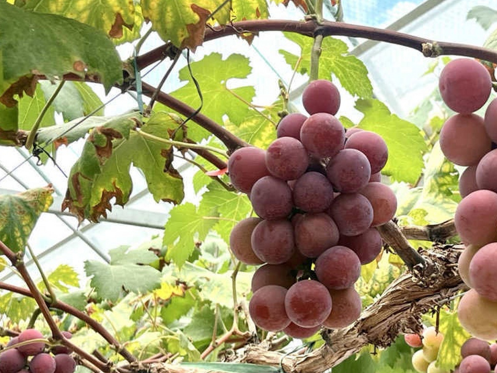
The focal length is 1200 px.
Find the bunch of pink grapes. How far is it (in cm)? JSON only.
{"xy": [311, 215], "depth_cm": 78.4}
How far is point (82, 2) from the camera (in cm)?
87.2
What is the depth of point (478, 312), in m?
0.69
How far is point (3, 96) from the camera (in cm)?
88.8
